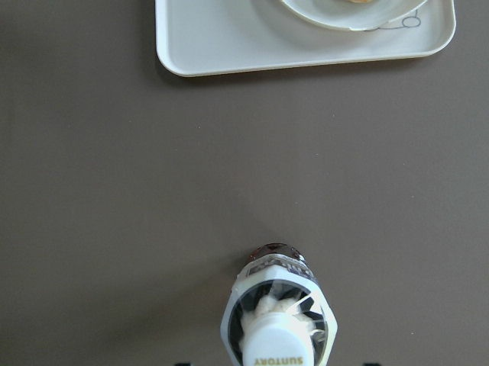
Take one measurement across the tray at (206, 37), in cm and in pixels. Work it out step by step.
Real span ≈ 30.4 cm
Edges: (156, 38), (451, 38)
Apparent span = 451 - 156 = 295 px
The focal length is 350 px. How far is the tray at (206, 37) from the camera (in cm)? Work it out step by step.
Depth = focal length * real span / apparent span = 350 * 30.4 / 295 = 36.1 cm
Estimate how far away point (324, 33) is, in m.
0.373
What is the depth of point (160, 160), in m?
0.378
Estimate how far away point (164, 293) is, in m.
0.364
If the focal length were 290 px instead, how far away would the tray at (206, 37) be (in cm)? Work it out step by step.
Depth = focal length * real span / apparent span = 290 * 30.4 / 295 = 29.9 cm
